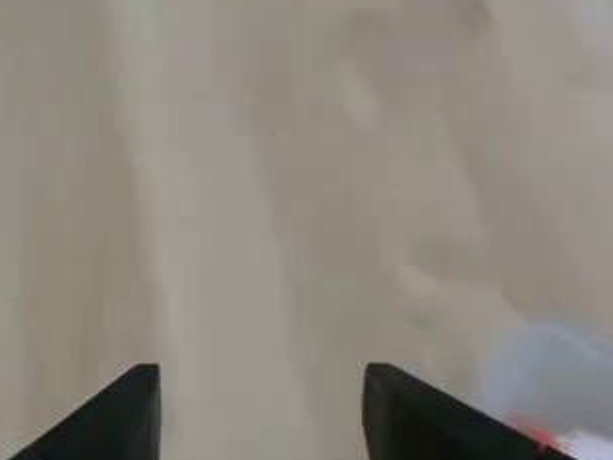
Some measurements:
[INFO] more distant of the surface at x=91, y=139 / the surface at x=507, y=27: The surface at x=507, y=27
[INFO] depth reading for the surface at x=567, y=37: 14.0 inches
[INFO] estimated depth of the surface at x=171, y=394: 8.3 inches
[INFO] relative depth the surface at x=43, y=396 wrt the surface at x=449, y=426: 4.5 inches
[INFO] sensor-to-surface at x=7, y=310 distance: 8.0 inches
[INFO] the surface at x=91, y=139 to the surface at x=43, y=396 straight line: 3.9 inches
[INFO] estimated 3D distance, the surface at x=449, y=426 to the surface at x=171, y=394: 5.7 inches
